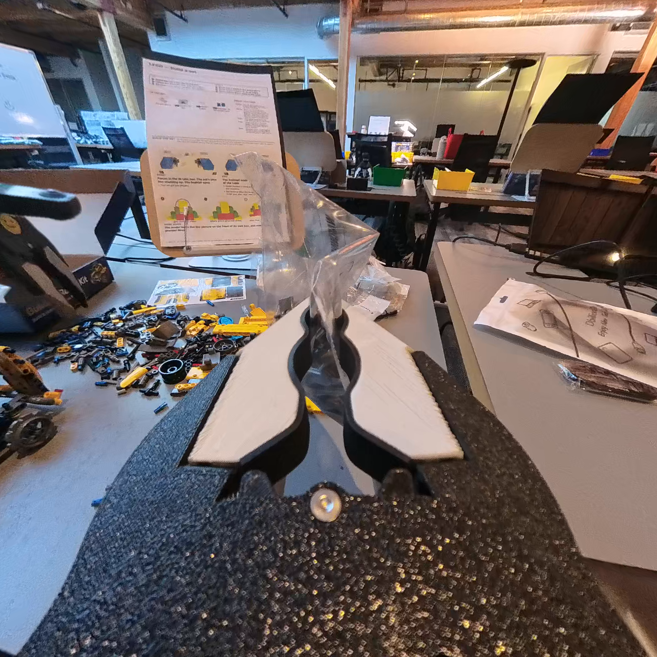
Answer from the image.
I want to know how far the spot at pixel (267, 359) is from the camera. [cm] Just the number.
9.3
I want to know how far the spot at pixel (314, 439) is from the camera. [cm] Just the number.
31.7
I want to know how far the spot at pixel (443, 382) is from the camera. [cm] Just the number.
8.5
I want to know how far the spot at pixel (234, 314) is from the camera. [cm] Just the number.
53.0
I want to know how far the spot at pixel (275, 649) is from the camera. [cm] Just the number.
3.7
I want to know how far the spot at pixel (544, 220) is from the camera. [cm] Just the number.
58.0
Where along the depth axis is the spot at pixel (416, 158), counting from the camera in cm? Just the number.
355.5
